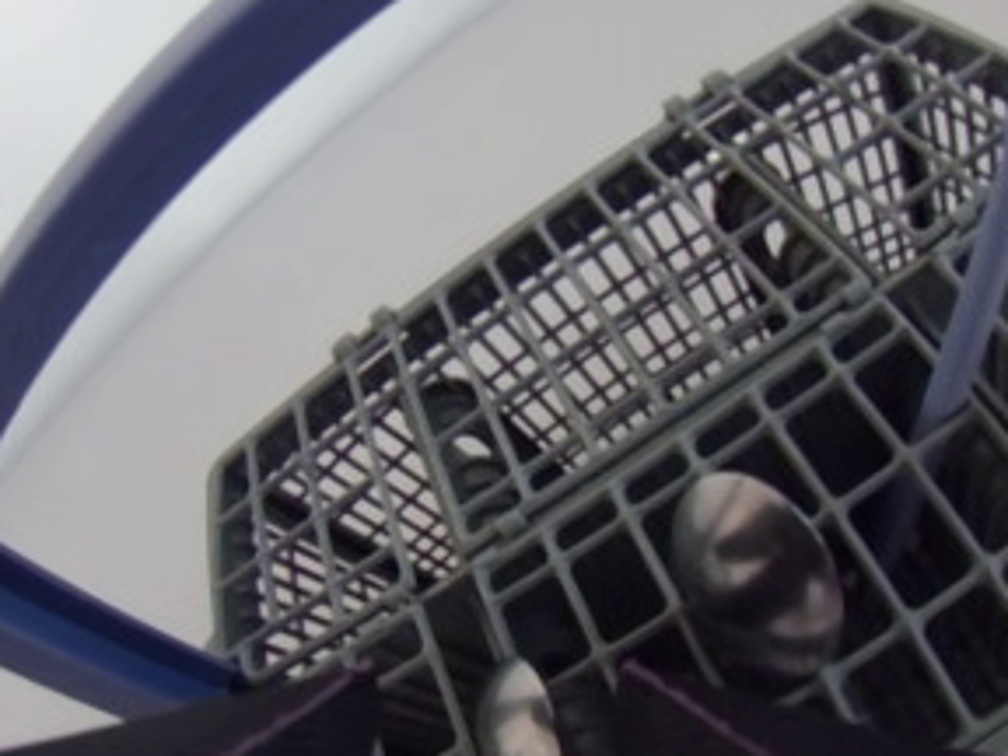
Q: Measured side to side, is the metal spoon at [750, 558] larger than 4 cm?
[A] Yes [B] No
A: B
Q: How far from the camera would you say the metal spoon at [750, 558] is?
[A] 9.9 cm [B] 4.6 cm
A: A
